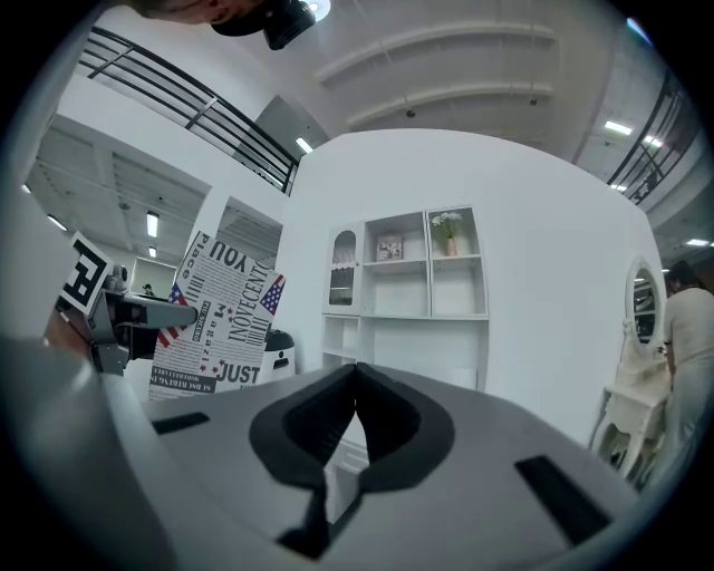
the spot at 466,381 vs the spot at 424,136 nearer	spot at 466,381
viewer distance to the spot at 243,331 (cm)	23.3
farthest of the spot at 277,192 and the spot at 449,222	spot at 277,192
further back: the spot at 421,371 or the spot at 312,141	spot at 312,141
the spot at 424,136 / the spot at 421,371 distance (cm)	204.5
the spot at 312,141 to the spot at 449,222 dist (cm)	309.6
